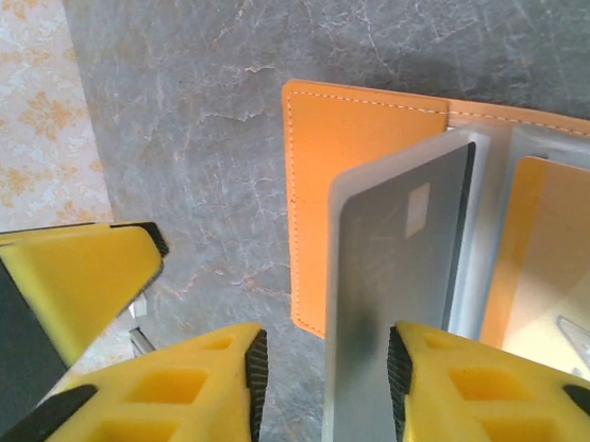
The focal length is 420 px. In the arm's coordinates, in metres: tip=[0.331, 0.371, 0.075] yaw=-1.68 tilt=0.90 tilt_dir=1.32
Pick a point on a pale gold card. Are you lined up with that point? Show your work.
Pale gold card: at (567, 252)
Spot straight below the gripper: (422, 286)
Error right in the image ≈ 0.028 m
Error up in the image ≈ 0.018 m
Image right, in the arm's axes = (cos(yaw), sin(yaw)) = (cos(-1.68), sin(-1.68)) = (-0.109, -0.994)
Image up, in the arm's axes = (-sin(yaw), cos(yaw)) = (0.994, -0.109)
Move = error right * image right + error up * image up = 0.028 * (-0.109, -0.994) + 0.018 * (0.994, -0.109) = (0.015, -0.030) m
Target = tip + move = (0.331, 0.371) + (0.015, -0.030) = (0.346, 0.341) m
Distance to move = sqrt(0.015^2 + (-0.030)^2) = 0.034 m
Lined up (within 0.02 m)? 0.034 >= 0.02, so no
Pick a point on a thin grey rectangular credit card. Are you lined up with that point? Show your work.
Thin grey rectangular credit card: at (397, 271)
Spot straight below the gripper: (422, 286)
Error right in the image ≈ 0.006 m (measured in the arm's xy plane; from this camera angle, the point appears left of the landing spot)
Error up in the image ≈ 0.016 m
Image right, in the arm's axes = (cos(yaw), sin(yaw)) = (cos(-1.68), sin(-1.68)) = (-0.109, -0.994)
Image up, in the arm's axes = (-sin(yaw), cos(yaw)) = (0.994, -0.109)
Move = error right * image right + error up * image up = 0.006 * (-0.109, -0.994) + 0.016 * (0.994, -0.109) = (0.015, -0.008) m
Target = tip + move = (0.331, 0.371) + (0.015, -0.008) = (0.346, 0.363) m
Distance to move = sqrt(0.015^2 + (-0.008)^2) = 0.017 m
Lined up (within 0.02 m)? 0.017 < 0.02, so yes
